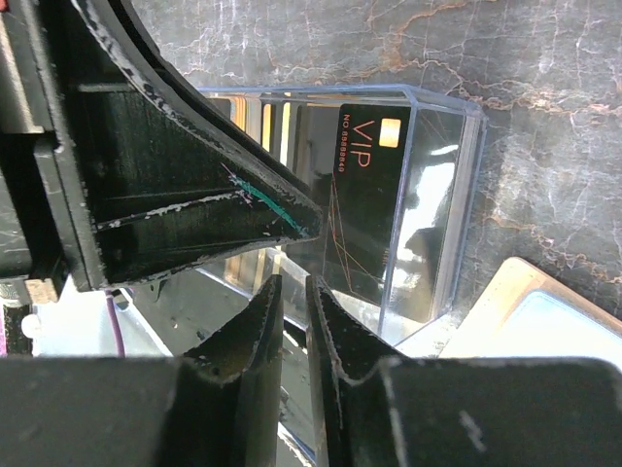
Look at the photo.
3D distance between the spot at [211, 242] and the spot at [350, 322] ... 6.9 cm
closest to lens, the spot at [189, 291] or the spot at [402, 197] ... the spot at [402, 197]
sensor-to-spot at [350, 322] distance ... 9.8 cm
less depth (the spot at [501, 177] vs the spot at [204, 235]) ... the spot at [204, 235]
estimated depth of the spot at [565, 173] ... 15.5 cm
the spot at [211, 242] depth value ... 14.8 cm
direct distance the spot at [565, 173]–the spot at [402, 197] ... 5.9 cm
